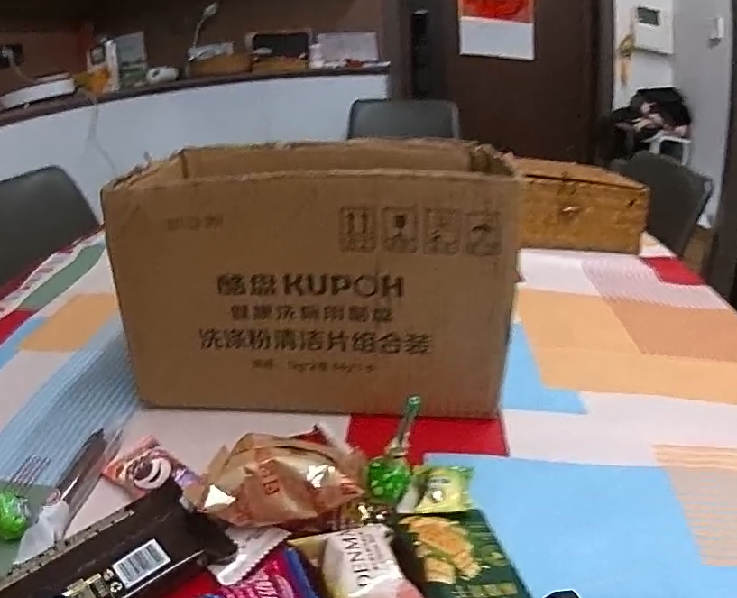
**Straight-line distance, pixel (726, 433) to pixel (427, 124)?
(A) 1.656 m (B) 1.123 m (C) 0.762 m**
(A)

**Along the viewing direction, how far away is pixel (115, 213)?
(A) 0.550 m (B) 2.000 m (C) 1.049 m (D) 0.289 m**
(D)

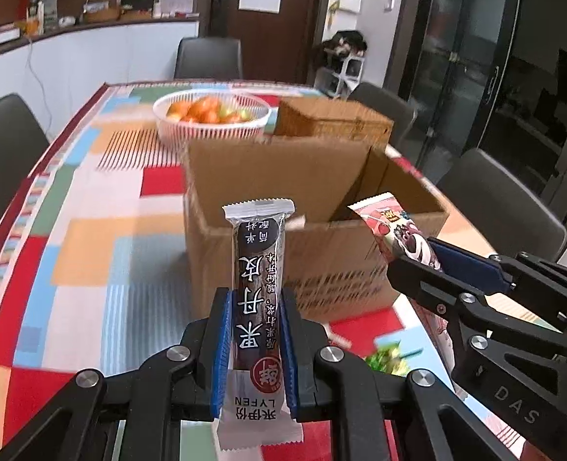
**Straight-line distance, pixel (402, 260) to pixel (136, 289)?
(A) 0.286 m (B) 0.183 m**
(A)

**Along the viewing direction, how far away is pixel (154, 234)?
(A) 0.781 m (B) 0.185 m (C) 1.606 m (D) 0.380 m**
(D)

